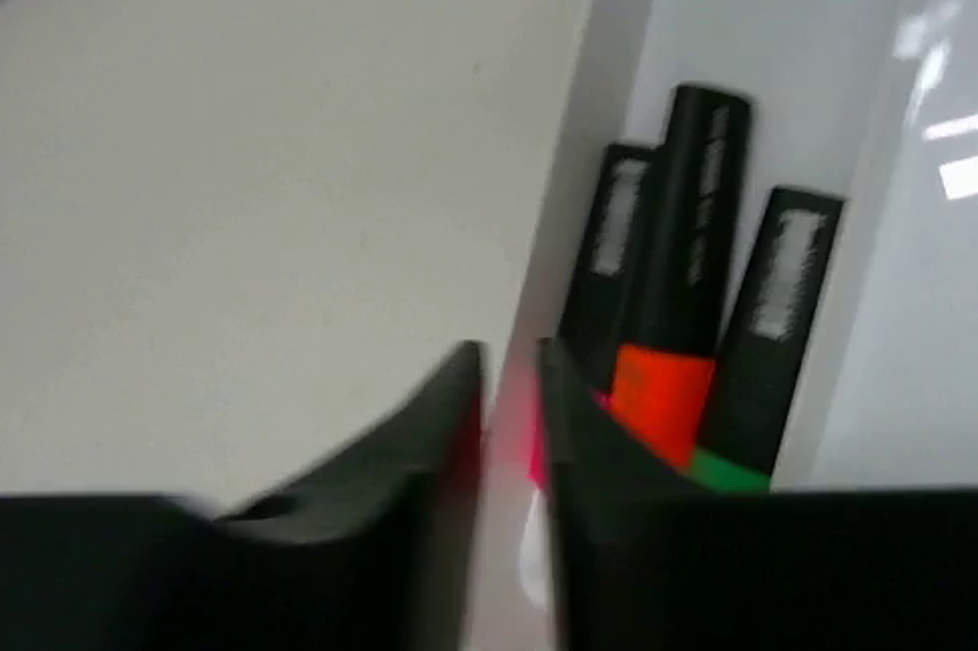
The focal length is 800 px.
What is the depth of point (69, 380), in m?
0.428
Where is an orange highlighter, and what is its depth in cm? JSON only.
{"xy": [671, 318], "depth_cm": 21.1}
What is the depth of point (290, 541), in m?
0.039
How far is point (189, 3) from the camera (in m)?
0.391
